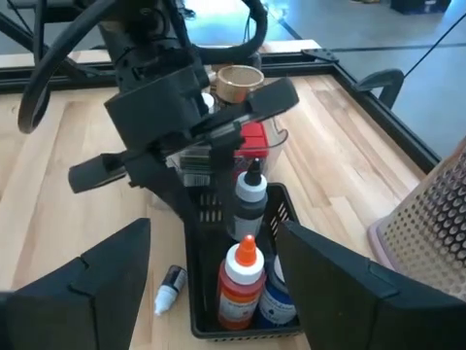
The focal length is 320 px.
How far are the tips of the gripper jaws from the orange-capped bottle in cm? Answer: 13.0 cm
